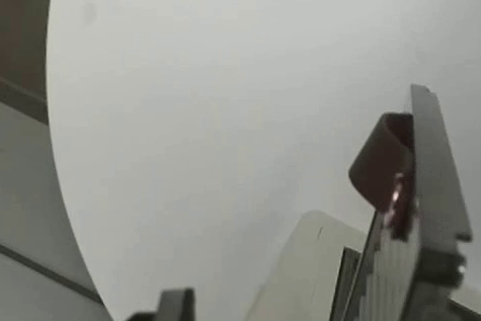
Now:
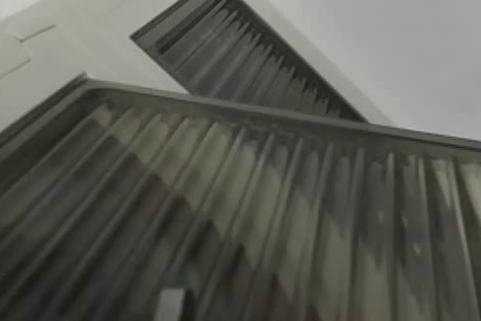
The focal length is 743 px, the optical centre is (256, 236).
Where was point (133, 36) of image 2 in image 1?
out of view
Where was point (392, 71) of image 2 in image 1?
out of view
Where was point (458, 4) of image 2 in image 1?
out of view
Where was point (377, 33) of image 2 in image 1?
out of view
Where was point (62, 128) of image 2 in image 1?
out of view
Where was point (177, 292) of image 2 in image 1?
on the gripper
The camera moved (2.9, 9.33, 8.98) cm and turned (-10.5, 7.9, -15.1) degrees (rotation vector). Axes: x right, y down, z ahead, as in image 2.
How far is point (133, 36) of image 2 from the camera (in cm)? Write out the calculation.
Same point in image 1: out of view, so can't triangulate
Estimated depth ≈ 38.2 cm
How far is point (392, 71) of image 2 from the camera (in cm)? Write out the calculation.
Same point in image 1: out of view, so can't triangulate
Estimated depth ≈ 59.9 cm
